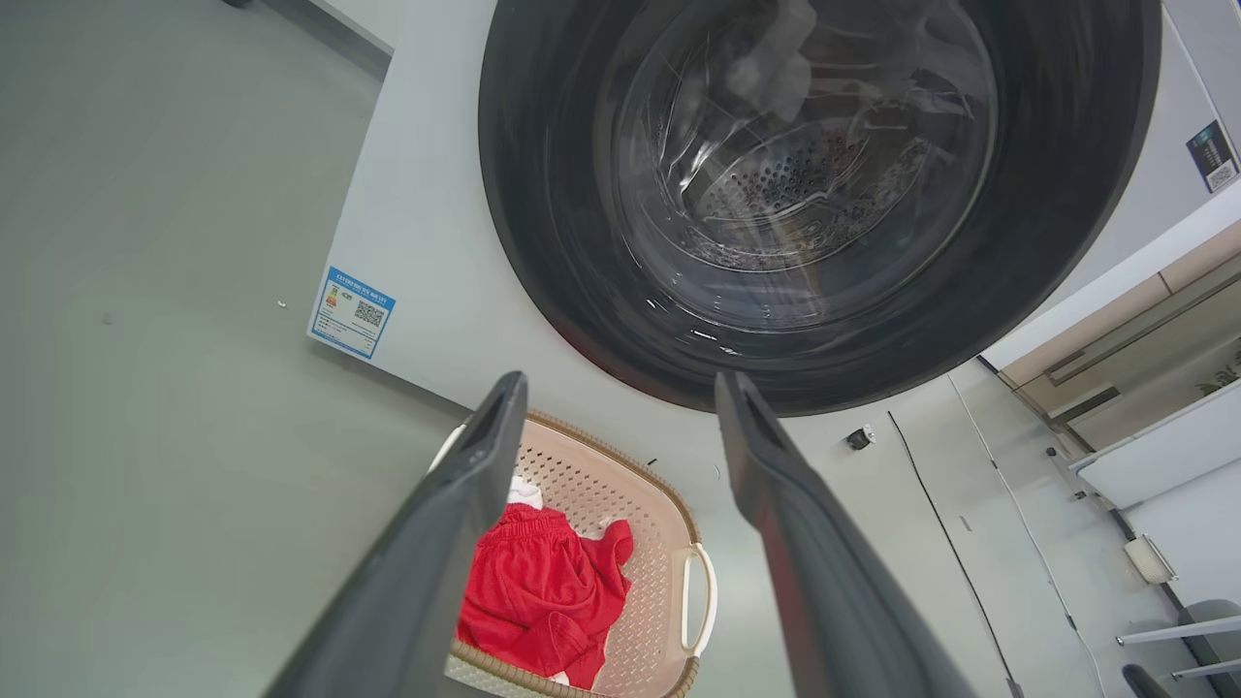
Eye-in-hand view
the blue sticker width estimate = 2.8 inches.
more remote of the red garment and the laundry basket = The laundry basket.
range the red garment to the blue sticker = 13.8 inches.
